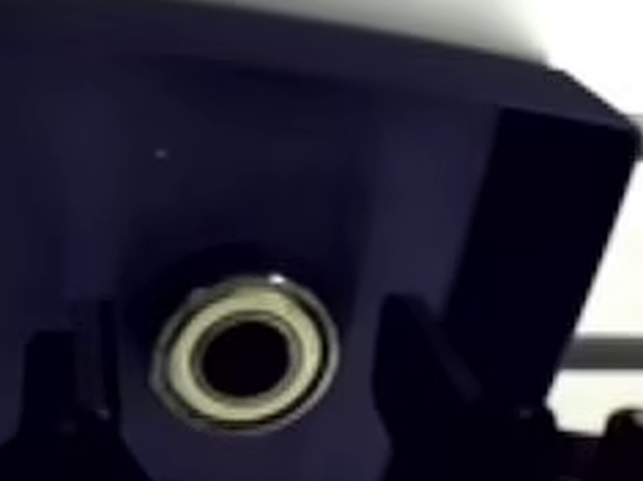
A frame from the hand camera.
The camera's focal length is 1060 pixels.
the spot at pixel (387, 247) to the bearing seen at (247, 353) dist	3 cm
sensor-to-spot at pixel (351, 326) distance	20 cm
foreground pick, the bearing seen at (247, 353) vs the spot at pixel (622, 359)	the bearing seen at (247, 353)
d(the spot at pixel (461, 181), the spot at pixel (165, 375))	6 cm
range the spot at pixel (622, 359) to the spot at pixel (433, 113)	8 cm
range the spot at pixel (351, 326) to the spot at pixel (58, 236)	6 cm
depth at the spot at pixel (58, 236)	18 cm
